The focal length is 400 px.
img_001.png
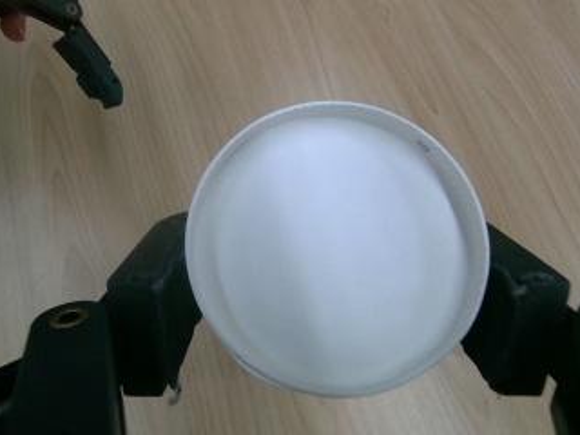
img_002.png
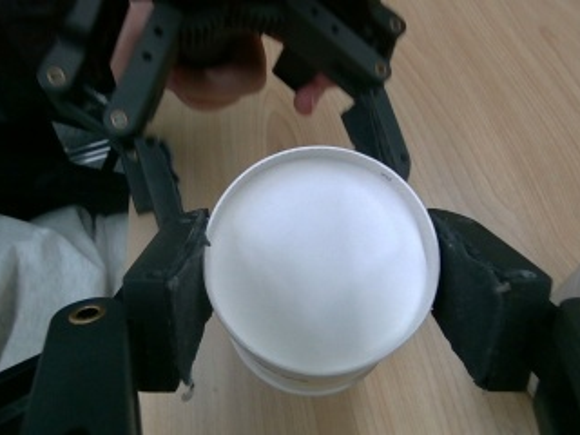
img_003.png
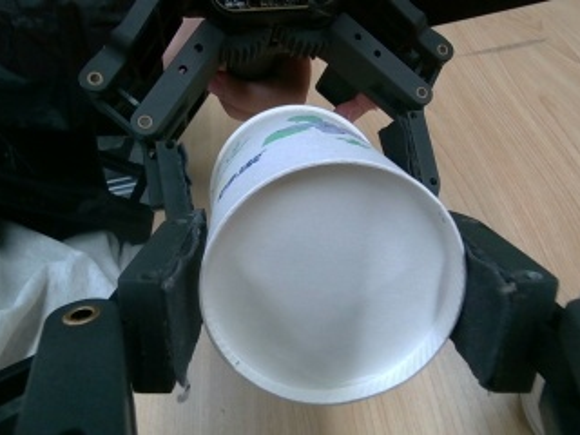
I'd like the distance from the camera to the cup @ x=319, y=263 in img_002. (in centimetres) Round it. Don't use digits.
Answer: nine centimetres
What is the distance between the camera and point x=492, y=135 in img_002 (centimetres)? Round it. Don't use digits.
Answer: twenty-seven centimetres
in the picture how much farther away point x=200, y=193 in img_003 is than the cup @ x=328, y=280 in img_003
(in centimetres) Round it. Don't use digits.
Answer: twenty-six centimetres
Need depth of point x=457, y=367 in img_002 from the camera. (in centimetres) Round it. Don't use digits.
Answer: twenty centimetres
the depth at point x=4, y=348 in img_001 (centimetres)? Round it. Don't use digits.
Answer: twenty-five centimetres
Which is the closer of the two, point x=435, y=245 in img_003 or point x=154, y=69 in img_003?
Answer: point x=435, y=245 in img_003
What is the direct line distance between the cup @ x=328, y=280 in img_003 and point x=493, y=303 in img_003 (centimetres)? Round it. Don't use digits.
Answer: three centimetres
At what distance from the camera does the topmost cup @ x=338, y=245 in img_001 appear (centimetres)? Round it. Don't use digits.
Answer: eight centimetres
